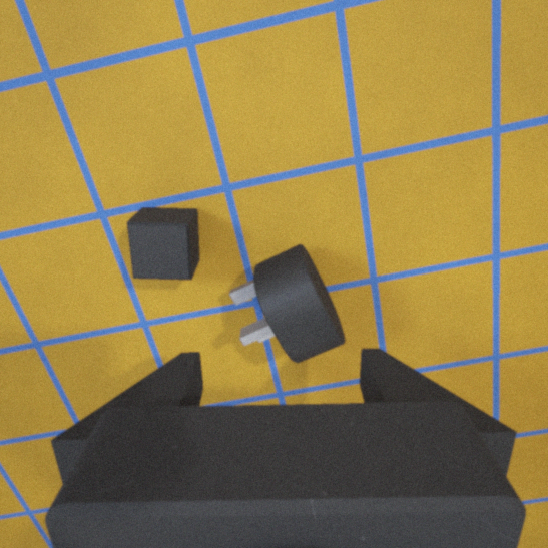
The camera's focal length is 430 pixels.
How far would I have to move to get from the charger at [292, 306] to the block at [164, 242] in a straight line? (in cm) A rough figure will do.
Roughly 6 centimeters in a straight line.

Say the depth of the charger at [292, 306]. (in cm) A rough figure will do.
Estimated at 16 centimeters.

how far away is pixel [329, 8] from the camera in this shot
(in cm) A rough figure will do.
I'd estimate 16 centimeters.

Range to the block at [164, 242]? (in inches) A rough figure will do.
The block at [164, 242] sits about 7 inches away.

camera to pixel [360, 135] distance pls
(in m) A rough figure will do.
Approximately 0.18 meters.

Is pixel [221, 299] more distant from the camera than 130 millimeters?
yep

